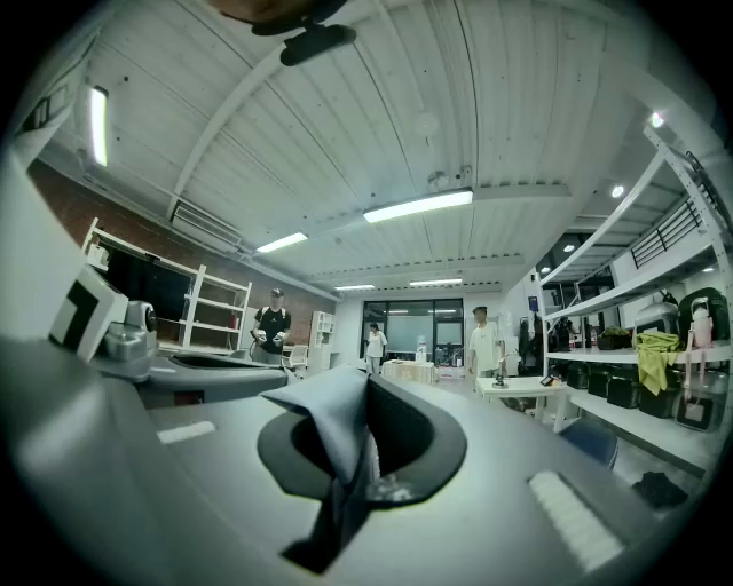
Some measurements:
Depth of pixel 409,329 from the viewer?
Approximately 536 cm
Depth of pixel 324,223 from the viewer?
Approximately 251 cm
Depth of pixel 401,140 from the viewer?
Approximately 127 cm
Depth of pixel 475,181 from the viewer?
Approximately 155 cm
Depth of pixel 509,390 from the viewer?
Approximately 111 cm
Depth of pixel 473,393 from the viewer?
Approximately 304 cm
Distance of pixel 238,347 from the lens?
Approximately 270 cm
